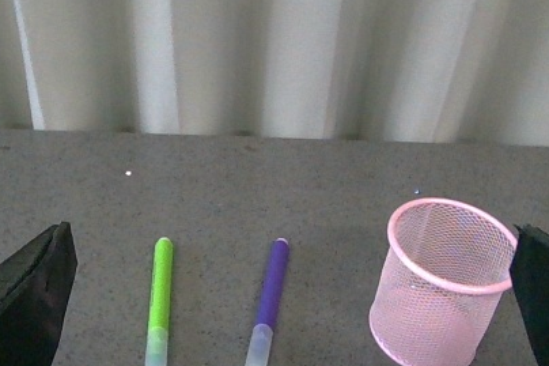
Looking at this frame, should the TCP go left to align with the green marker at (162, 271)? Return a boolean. true
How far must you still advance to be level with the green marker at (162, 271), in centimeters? 25.8
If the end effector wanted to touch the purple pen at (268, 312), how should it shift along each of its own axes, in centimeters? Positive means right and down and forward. 1.4, 26.5, 22.1
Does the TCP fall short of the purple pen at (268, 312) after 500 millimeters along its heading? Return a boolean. false
